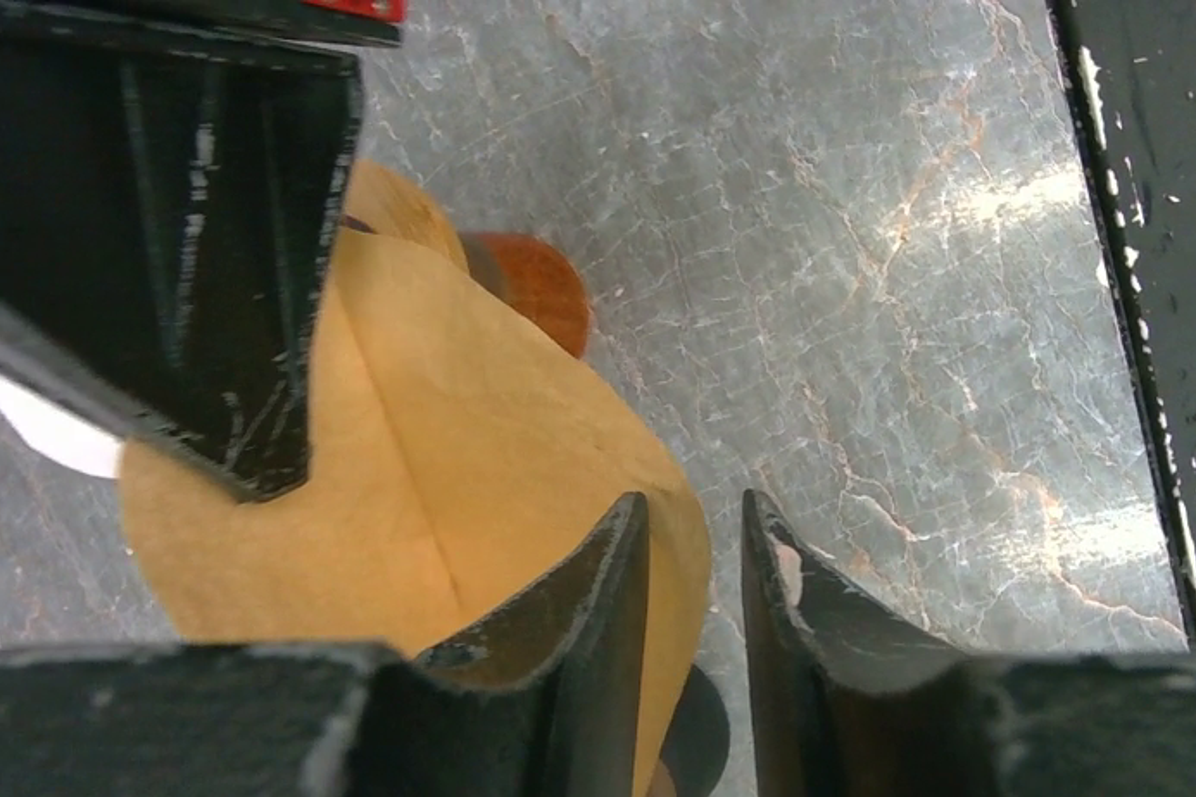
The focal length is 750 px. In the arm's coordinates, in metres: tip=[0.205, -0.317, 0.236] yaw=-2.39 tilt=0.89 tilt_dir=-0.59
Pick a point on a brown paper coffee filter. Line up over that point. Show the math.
Brown paper coffee filter: pixel (484, 447)
Spot straight below the gripper: (819, 443)
Gap right in the picture: about -0.044 m
Gap up in the picture: about 0.012 m
Picture right, in the arm's axes = (cos(yaw), sin(yaw)) = (cos(-2.39), sin(-2.39)) = (-0.731, -0.683)
Picture up, in the arm's axes = (-sin(yaw), cos(yaw)) = (0.683, -0.731)
Move = gap right * picture right + gap up * picture up = -0.044 * (-0.731, -0.683) + 0.012 * (0.683, -0.731) = (0.040, 0.021) m
Goal = tip + move = (0.205, -0.317) + (0.040, 0.021) = (0.245, -0.296) m
Length of the move = sqrt(0.040^2 + 0.021^2) = 0.045 m
Lined up already (within 0.02 m)? 0.045 >= 0.02, so no
